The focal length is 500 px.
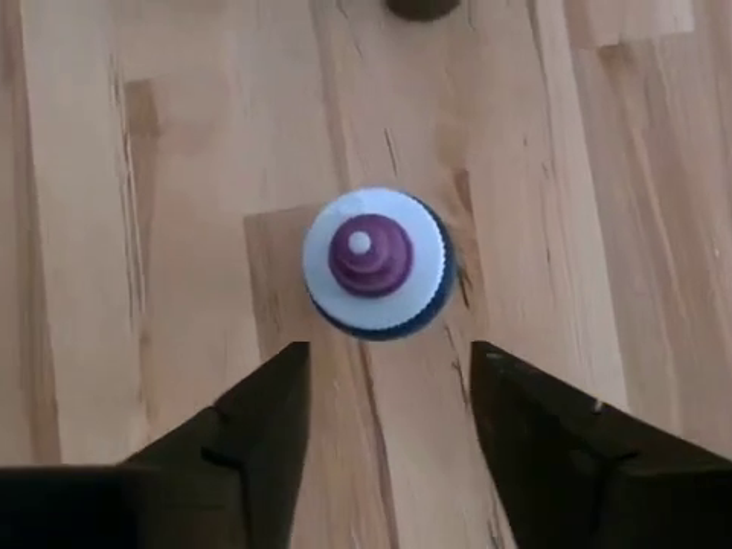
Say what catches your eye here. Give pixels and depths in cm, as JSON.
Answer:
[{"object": "taller violet bottle", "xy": [375, 263], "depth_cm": 8.6}]

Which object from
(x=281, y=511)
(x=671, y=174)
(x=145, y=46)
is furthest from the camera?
(x=145, y=46)

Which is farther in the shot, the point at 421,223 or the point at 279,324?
the point at 279,324

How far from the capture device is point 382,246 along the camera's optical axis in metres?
0.086

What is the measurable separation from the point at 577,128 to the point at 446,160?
49 millimetres

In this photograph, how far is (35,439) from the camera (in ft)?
0.643

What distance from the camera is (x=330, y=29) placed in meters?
0.195

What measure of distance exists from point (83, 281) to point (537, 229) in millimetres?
181

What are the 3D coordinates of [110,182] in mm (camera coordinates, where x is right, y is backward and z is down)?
(-106, -199, -38)

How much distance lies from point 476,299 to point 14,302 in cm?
18.9

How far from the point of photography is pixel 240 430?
66 millimetres

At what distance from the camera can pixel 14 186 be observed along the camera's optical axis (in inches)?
8.00

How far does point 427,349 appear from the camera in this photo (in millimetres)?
184

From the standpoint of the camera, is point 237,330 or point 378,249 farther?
point 237,330

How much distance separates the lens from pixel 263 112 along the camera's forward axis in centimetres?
19.5

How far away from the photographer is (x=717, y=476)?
0.146ft

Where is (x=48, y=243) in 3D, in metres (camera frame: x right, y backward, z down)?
(-0.133, -0.200, -0.013)

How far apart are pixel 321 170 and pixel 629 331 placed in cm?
12.8
